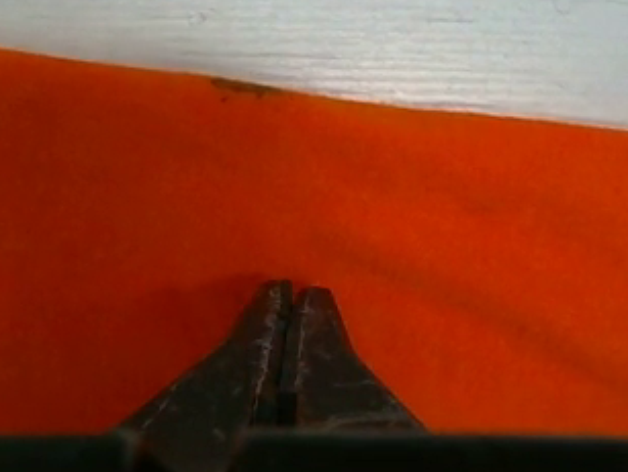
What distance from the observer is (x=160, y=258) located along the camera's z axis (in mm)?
154

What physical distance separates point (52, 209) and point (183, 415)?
0.076m

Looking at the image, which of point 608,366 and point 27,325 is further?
point 608,366

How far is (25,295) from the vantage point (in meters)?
0.149

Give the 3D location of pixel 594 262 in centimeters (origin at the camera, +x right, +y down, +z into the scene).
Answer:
(5.9, 0.6, 16.9)

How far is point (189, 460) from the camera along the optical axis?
2.80 inches

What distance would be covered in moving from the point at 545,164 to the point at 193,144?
2.83 inches

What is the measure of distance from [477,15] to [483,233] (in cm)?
4.4

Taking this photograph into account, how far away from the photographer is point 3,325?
14.8 cm

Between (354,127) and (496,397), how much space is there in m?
0.065

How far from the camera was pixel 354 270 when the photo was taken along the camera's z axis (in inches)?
6.32

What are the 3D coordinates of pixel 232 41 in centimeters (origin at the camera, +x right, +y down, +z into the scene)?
(-1.6, -3.7, 15.4)

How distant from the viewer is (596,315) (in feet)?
0.561

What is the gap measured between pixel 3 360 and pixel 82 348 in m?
0.014

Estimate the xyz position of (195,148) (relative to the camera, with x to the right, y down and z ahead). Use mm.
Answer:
(-23, -17, 154)

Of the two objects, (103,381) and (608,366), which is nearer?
(103,381)

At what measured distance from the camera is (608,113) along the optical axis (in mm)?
168

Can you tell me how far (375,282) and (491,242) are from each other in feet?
0.085

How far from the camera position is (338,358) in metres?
0.105

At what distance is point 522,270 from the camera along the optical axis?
167 millimetres

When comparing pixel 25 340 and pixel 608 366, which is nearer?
pixel 25 340
